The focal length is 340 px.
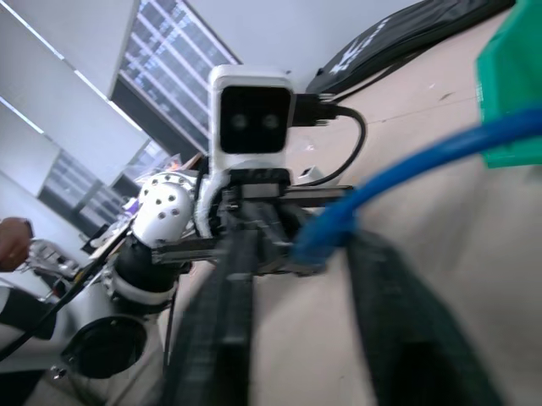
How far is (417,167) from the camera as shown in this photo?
7.6 centimetres

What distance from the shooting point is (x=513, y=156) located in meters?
0.174

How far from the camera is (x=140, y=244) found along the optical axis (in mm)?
273

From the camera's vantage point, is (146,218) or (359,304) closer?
(359,304)

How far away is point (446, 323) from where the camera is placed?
0.065 metres

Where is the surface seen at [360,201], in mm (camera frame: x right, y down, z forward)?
(24, 0, 84)

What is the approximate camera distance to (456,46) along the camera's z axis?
1.275 feet

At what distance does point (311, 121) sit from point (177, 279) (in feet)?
0.625

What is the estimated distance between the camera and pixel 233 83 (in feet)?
0.572

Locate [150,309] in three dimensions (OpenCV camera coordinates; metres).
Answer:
(-0.103, 0.094, 0.293)

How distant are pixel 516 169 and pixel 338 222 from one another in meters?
0.177

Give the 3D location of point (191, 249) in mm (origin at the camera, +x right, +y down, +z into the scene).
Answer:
(-40, 25, 177)

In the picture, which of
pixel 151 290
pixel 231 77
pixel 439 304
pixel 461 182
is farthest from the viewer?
pixel 151 290

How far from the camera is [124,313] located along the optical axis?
0.936 feet

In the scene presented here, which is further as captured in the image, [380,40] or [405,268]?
[380,40]

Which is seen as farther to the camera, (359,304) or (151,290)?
(151,290)

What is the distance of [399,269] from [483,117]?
157 mm

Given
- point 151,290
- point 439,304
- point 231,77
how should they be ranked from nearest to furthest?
point 439,304 → point 231,77 → point 151,290

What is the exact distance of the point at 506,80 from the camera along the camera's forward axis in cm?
18.2

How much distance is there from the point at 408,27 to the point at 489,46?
1.111 feet

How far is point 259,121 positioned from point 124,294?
19.4cm

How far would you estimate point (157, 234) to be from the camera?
10.53 inches

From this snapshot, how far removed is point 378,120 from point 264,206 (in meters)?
0.284
